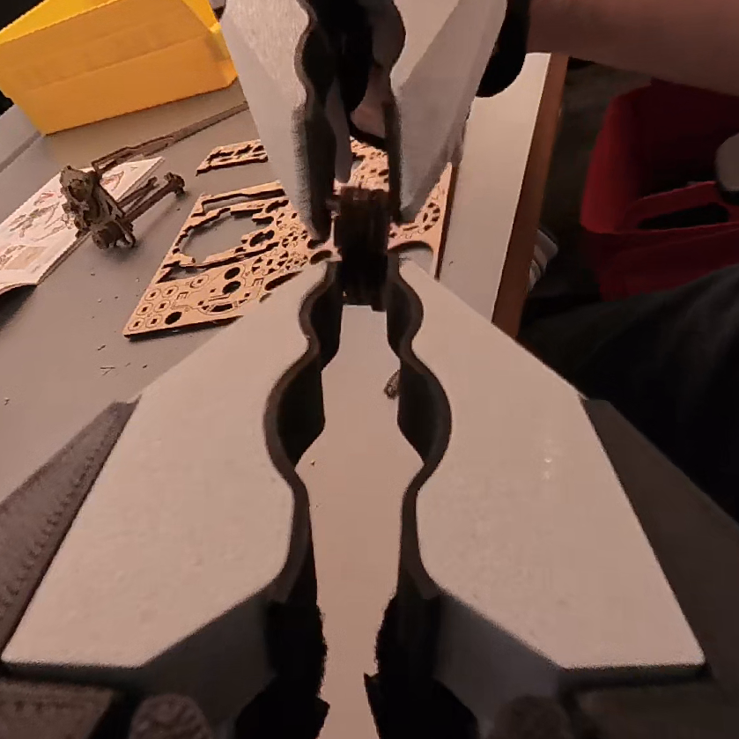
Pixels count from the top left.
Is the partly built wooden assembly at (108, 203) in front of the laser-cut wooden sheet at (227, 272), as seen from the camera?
no
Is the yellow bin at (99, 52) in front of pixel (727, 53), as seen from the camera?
no
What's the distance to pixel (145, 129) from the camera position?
Close to 64.2 centimetres.
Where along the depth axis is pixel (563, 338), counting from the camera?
Pixel (563, 338) sits about 44.9 centimetres away.
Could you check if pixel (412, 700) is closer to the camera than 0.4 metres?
yes
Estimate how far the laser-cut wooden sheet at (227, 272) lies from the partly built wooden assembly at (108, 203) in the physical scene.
Around 12.6 centimetres, point to point.
